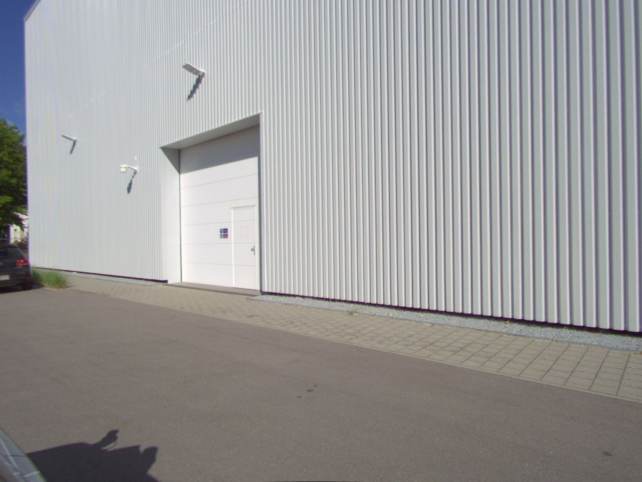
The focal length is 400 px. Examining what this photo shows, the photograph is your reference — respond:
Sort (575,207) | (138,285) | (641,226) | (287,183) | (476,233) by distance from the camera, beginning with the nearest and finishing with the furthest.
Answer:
(641,226) → (575,207) → (476,233) → (287,183) → (138,285)

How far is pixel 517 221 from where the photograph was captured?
5925 mm

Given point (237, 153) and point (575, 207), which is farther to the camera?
point (237, 153)

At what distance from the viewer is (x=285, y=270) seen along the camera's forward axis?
9098 mm

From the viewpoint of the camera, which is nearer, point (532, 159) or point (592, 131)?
point (592, 131)

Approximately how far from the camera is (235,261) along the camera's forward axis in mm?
11386

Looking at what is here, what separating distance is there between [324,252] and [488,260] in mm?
3293

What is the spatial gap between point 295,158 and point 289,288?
9.22 feet

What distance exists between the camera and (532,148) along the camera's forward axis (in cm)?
577

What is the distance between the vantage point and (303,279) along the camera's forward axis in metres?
8.78

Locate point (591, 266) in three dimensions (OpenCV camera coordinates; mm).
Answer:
(3564, 324, 5325)

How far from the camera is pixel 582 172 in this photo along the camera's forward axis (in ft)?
17.6

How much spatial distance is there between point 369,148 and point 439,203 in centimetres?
178

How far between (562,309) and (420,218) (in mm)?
2486

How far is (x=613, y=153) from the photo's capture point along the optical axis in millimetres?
5173

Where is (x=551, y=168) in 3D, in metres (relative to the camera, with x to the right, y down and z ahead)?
(3.19, -0.97, 5.58)

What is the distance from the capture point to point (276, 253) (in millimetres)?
9298

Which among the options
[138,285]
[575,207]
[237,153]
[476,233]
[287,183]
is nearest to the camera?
[575,207]

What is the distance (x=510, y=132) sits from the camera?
596 cm

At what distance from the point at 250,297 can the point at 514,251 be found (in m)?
6.19

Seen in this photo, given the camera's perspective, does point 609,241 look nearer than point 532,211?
Yes

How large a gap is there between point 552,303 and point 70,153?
20.5 metres

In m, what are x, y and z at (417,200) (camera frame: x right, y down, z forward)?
(1.66, -0.67, 6.93)
